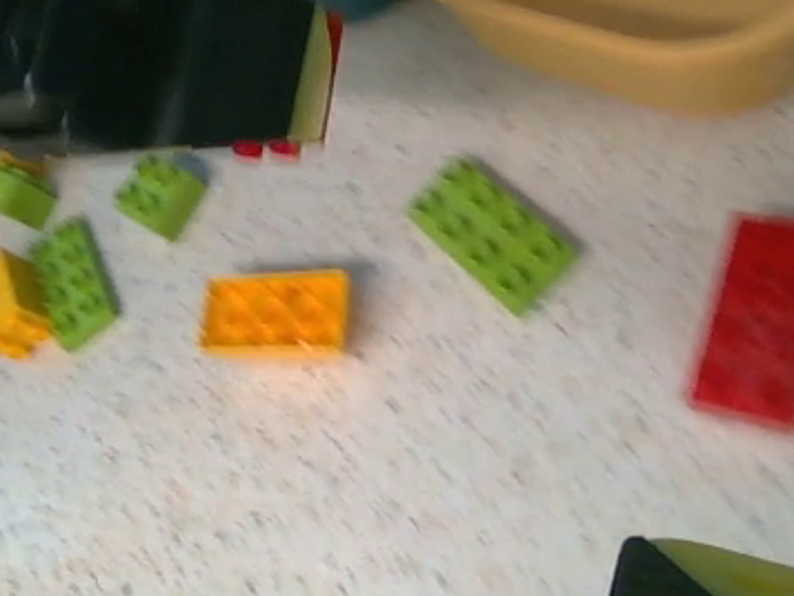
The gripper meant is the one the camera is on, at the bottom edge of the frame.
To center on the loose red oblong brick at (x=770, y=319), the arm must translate right.
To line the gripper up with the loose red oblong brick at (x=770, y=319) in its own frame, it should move 15 cm to the right and 6 cm down.
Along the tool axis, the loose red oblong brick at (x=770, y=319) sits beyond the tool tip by 16 cm.
